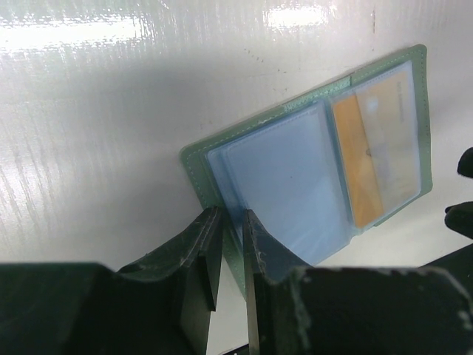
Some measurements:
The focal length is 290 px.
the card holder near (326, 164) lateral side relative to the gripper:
Right
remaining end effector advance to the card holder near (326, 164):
33 mm
